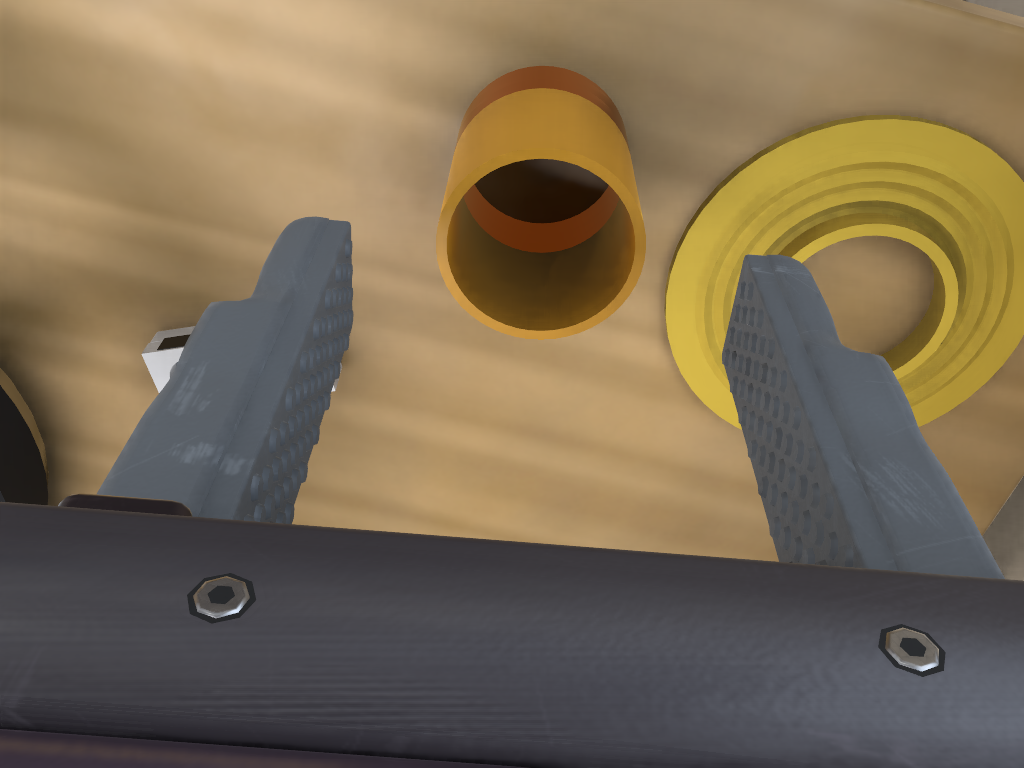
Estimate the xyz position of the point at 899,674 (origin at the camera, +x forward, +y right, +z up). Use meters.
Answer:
(0.070, 0.028, -0.021)

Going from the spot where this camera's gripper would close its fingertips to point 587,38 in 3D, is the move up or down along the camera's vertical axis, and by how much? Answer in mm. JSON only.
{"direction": "up", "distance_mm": 57}

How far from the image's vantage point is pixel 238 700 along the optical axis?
6.4cm

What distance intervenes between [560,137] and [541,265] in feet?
0.138

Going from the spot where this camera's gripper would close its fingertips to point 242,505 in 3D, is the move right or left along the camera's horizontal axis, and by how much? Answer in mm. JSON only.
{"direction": "left", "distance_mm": 33}

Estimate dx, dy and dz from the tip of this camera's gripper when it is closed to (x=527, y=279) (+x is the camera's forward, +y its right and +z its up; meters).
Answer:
(0.042, -0.002, 0.006)

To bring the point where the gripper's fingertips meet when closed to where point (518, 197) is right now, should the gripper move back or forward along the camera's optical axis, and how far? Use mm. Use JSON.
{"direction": "forward", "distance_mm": 63}

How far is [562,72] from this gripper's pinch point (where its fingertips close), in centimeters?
6.7

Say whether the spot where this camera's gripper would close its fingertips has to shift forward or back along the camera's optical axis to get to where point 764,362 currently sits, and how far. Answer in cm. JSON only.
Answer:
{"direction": "back", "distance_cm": 2.2}

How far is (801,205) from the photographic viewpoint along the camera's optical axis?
22.1cm

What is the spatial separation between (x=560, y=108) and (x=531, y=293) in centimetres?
3.7

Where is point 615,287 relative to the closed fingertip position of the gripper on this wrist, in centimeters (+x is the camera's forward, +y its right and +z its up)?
(2.3, 1.4, 0.3)

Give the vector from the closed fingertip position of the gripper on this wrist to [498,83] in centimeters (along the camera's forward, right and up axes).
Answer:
(4.4, -0.8, 4.8)

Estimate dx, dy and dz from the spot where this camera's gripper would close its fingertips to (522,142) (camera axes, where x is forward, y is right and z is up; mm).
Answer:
(8, -3, 26)

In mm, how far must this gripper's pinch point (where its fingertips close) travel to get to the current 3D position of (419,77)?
74

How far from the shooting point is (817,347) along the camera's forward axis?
0.132m

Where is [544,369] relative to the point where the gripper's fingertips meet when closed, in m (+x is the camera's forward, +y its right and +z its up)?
(0.088, 0.003, -0.012)

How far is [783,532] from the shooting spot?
12.4 centimetres

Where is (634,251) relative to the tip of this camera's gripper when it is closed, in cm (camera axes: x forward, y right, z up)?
(1.5, 1.7, 0.9)

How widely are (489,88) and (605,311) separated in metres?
0.059
